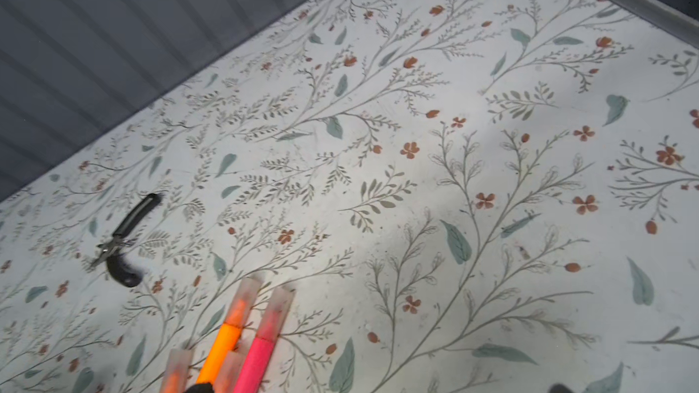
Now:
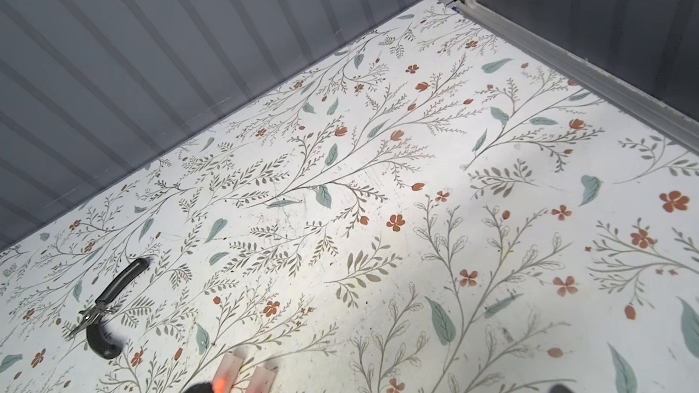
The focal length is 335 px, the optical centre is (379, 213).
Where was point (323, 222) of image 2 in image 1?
[335, 153]
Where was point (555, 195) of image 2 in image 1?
[577, 116]
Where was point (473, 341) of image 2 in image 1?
[489, 259]
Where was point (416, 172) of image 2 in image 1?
[430, 99]
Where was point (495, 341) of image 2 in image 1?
[512, 258]
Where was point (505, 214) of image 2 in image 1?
[524, 137]
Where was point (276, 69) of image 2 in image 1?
[279, 0]
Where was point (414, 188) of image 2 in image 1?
[429, 115]
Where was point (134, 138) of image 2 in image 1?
[136, 78]
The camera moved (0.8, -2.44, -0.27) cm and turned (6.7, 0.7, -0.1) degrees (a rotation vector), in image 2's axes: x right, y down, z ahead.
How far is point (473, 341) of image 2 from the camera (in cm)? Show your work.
Same point in image 1: (489, 259)
Lens distortion: small, but non-square pixels can throw off triangulation
Estimated depth ≈ 22.0 cm
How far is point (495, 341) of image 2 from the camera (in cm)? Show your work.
Same point in image 1: (512, 258)
Lens distortion: small, but non-square pixels can throw off triangulation
Estimated depth ≈ 21.5 cm
